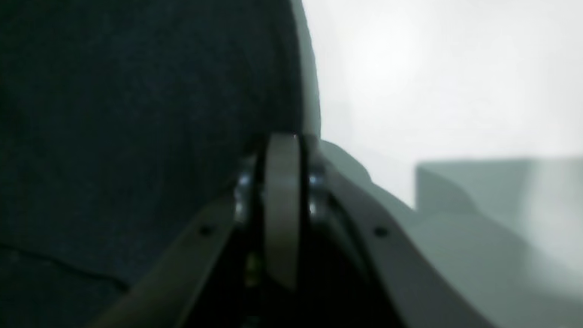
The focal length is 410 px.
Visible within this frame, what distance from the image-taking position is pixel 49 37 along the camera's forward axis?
0.505 ft

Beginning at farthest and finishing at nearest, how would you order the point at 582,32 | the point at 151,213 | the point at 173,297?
the point at 151,213, the point at 582,32, the point at 173,297

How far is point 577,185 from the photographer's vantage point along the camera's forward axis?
0.098 m

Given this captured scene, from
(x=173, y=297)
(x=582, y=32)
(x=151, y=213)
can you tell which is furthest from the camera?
(x=151, y=213)

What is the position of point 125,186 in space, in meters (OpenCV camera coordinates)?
(-0.060, 0.008, 0.149)

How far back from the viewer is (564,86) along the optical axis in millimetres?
98

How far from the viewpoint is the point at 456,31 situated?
106 mm

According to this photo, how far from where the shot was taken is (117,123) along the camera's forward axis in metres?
0.147

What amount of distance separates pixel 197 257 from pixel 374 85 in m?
0.068

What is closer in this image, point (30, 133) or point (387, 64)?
point (387, 64)

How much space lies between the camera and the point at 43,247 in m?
0.162

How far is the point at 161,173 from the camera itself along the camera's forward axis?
14.4 cm

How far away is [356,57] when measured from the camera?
0.381 ft

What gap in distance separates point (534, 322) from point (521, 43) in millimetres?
71

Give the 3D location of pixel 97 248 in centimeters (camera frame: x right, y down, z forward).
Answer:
(-7.4, 3.2, 15.5)

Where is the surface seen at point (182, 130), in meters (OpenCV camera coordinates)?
(-0.037, -0.011, 0.140)

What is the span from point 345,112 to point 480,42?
0.123 feet

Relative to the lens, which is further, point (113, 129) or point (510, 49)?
point (113, 129)

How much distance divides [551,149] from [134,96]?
4.98 inches

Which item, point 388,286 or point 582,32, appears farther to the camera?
point 582,32

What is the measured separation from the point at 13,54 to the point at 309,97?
0.119 m

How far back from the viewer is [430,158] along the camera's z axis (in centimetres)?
11.1

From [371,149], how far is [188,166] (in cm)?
6.2
